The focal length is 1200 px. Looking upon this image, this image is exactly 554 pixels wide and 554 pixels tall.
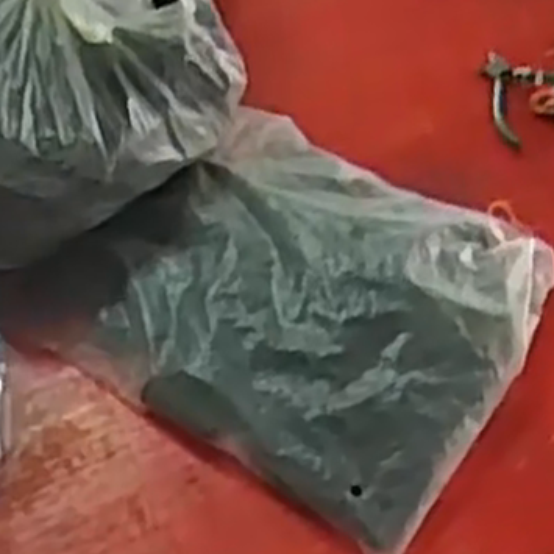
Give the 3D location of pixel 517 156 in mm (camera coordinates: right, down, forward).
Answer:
(202, -101, 1010)

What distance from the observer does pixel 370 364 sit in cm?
80.8

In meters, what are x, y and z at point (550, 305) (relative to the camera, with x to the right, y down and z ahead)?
(0.202, 0.021, 0.881)

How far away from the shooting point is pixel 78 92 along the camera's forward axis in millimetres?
864

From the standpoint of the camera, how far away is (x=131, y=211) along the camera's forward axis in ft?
3.009

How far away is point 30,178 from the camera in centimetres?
85.0

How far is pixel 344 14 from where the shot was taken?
3.763 ft

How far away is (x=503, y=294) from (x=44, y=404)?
1.081 feet

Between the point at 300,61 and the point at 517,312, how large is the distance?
0.382m

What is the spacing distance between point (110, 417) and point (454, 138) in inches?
15.85

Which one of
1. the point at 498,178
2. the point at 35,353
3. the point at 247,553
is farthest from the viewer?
the point at 498,178

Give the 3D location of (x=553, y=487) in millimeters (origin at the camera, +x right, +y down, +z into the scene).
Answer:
(186, 142, 791)

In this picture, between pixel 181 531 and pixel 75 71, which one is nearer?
pixel 181 531

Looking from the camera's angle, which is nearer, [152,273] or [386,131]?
[152,273]

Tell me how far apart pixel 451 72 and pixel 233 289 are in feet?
1.174

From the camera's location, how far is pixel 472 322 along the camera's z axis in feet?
2.715

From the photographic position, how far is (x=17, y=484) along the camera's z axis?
793 mm

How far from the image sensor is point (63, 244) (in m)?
0.904

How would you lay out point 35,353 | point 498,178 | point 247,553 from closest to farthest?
point 247,553 < point 35,353 < point 498,178

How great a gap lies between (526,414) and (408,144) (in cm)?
31.0

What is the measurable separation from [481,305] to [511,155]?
224 millimetres

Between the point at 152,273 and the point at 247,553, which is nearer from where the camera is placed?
the point at 247,553

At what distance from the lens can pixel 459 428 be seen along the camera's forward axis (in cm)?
79.1
